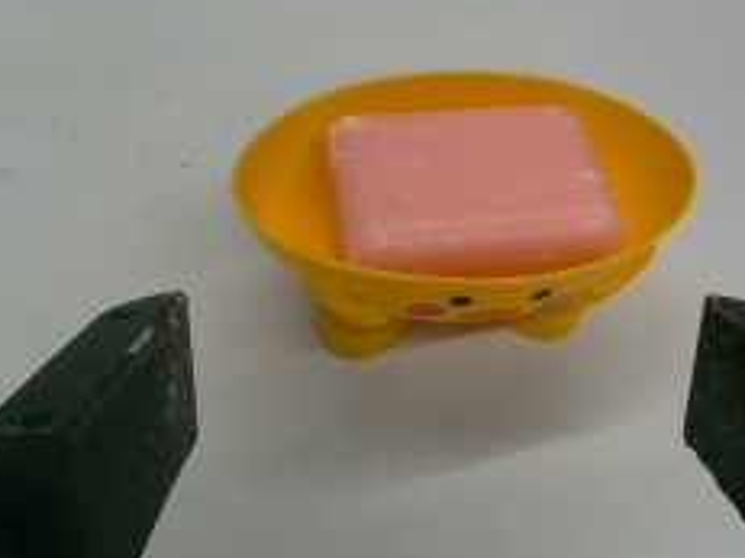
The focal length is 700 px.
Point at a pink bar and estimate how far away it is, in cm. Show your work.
Pixel: (472, 188)
Endpoints: (336, 199), (607, 184)
Apparent size = sqrt((607 - 336)**2 + (199 - 184)**2) = 271 px
Physical size ~ 7.3 cm
Distance = focal length * physical size / apparent size = 700 * 7.3 / 271 = 18.9 cm
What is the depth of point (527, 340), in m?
0.23
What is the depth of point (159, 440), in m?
0.09
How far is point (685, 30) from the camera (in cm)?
32.1
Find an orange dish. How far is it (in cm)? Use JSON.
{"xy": [449, 288], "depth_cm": 17.0}
